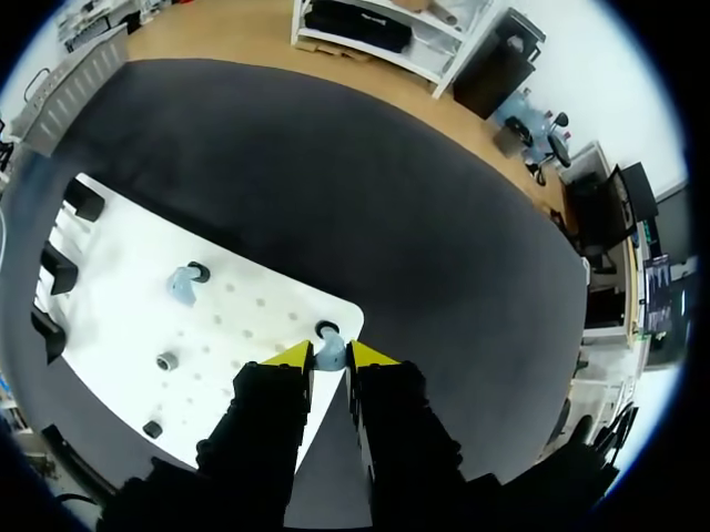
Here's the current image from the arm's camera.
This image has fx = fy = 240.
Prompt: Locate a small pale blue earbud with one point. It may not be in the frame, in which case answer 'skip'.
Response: [330, 353]

